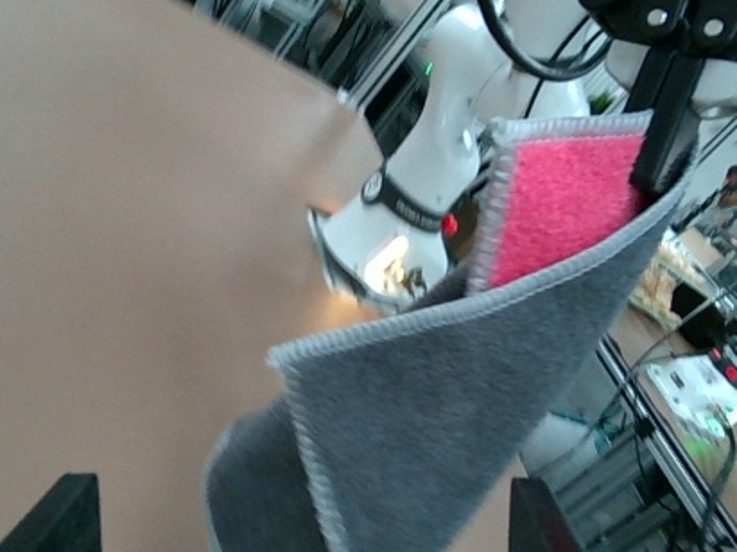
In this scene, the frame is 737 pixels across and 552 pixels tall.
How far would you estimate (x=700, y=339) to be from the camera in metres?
1.867

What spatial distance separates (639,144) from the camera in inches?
12.03

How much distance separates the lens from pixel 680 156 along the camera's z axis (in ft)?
0.996

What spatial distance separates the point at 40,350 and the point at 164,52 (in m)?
0.740

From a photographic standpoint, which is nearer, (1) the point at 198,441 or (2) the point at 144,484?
(2) the point at 144,484

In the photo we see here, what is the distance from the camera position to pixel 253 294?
2.745ft

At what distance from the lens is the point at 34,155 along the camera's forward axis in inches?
29.68

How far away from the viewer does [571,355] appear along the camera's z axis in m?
0.307

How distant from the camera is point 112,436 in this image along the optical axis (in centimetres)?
56.9

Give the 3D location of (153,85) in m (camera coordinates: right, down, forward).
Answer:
(-0.335, -0.297, 1.052)

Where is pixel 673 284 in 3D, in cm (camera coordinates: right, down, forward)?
(89.0, 2.1, 205.4)

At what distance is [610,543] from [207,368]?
146.9 centimetres

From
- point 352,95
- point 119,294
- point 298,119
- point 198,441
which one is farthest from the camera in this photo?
point 352,95

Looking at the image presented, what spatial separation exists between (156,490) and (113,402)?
0.281 ft

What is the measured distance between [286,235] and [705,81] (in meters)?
0.742

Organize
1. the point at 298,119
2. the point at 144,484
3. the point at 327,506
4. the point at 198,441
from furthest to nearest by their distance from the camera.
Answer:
the point at 298,119, the point at 198,441, the point at 144,484, the point at 327,506

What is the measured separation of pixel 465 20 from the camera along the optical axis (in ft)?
2.862

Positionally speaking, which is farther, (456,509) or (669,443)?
(669,443)

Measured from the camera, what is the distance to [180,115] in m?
1.041

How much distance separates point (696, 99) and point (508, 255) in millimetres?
104

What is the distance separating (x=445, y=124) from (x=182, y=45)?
591mm

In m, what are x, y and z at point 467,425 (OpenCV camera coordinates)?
(0.041, 0.063, 0.300)

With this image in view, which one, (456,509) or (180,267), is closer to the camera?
(456,509)
